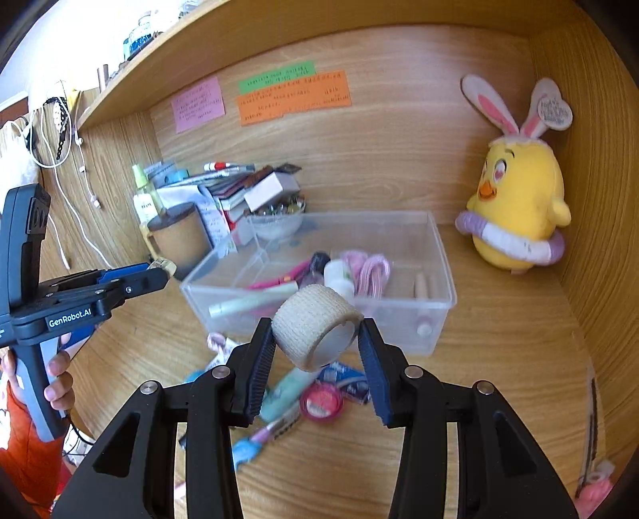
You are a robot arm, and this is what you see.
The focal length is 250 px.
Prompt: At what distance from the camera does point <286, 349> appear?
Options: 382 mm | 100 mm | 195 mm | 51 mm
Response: 100 mm

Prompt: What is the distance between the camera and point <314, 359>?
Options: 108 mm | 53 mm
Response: 108 mm

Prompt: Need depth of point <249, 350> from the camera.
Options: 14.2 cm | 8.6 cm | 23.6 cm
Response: 8.6 cm

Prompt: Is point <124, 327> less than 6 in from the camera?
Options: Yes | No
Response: No

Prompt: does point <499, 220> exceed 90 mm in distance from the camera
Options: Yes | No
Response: Yes

